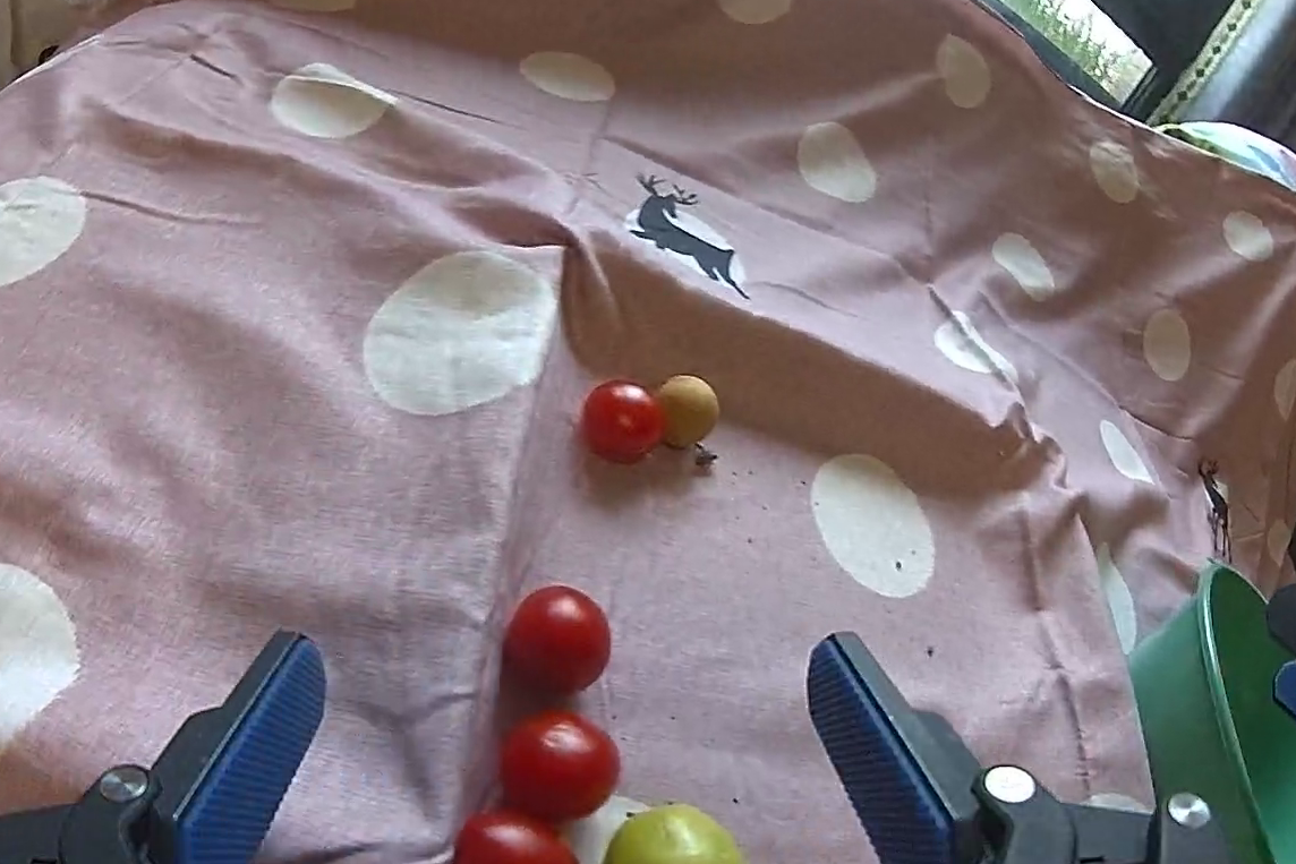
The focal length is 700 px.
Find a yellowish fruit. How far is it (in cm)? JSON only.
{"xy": [688, 403], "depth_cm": 24.3}
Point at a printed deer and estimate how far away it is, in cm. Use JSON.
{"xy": [650, 219], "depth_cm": 34.5}
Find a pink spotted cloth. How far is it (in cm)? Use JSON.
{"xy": [235, 331], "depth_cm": 20.7}
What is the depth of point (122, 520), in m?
0.162
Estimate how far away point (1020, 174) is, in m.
0.480
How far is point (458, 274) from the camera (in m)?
0.234
